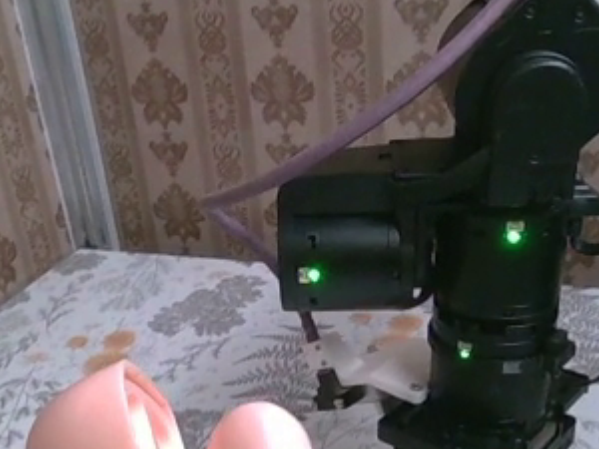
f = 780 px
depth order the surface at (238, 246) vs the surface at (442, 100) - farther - The surface at (238, 246).
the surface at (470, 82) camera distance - 29.9 cm.
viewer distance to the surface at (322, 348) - 42.4 cm.
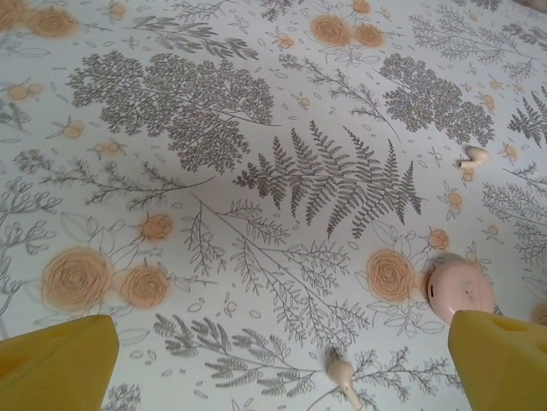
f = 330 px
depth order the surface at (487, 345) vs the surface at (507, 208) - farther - The surface at (507, 208).
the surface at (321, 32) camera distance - 32.3 cm.
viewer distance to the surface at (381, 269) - 25.4 cm.
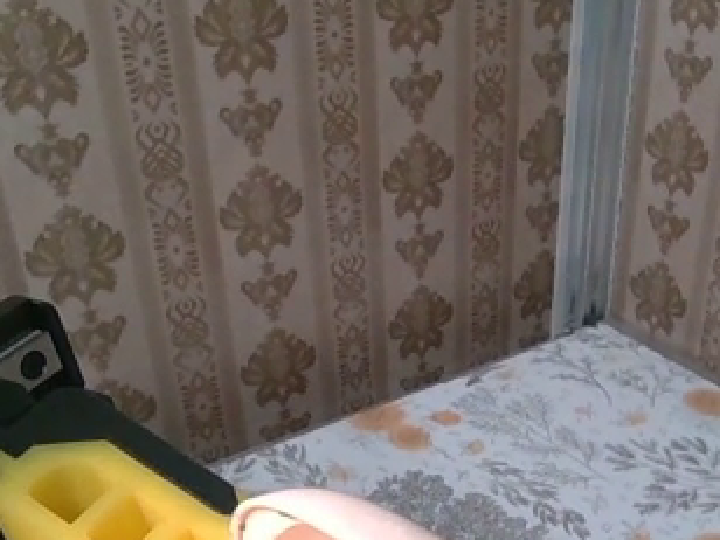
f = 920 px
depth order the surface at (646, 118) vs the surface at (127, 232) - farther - The surface at (646, 118).
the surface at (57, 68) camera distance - 60.5 cm.
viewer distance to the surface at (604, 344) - 80.9 cm.
